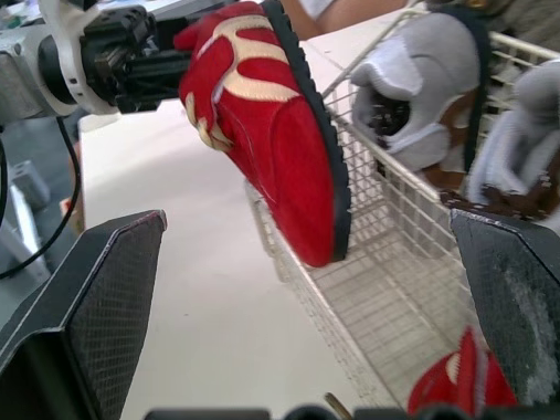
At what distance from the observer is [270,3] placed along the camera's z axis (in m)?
0.234

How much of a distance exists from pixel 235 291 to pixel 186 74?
0.619 ft

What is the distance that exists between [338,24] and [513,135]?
2.738ft

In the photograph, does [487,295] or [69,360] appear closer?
[69,360]

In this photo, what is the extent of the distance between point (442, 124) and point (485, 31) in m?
0.050

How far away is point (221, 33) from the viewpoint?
0.224 metres

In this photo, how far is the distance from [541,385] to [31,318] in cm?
7.8

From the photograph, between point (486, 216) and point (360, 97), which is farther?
point (360, 97)

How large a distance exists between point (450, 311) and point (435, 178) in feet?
0.387

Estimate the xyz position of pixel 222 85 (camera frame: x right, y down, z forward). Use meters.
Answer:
(-0.029, -0.063, 0.217)

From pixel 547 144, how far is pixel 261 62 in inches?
5.29

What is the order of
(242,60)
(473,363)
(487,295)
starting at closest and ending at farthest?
(487,295)
(473,363)
(242,60)

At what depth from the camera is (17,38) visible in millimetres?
279

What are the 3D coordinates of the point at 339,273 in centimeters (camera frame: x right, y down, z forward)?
(4.8, 5.1, 35.0)

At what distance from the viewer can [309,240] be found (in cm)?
21.2

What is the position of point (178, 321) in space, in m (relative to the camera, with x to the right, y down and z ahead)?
(-0.082, 0.089, 0.343)

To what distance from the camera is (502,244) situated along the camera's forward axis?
0.080 meters

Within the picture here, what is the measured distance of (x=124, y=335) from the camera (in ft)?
0.253

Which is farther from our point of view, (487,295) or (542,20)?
(542,20)

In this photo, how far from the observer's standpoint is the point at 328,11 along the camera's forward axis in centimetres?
89.1

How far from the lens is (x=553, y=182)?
0.445 ft

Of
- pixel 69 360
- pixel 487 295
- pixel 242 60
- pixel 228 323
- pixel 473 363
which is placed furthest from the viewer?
pixel 228 323

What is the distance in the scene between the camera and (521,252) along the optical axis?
0.238 ft
